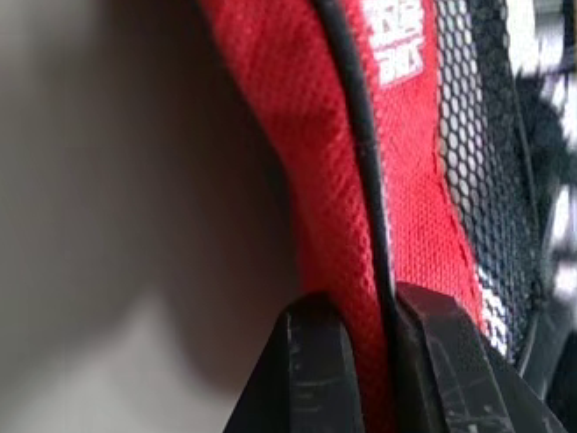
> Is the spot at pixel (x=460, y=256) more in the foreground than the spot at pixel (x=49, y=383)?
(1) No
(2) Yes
1
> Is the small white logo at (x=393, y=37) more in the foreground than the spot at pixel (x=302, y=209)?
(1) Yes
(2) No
2
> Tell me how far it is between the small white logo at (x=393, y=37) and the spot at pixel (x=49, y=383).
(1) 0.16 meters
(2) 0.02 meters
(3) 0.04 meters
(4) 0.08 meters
4
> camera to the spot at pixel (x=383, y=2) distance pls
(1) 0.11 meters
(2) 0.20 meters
1
